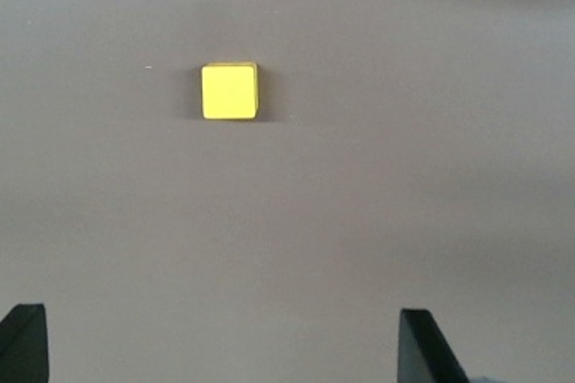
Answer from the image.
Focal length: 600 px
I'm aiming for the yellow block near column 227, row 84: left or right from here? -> left
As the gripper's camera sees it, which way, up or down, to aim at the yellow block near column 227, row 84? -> up
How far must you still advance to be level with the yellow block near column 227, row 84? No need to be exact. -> ~16 in
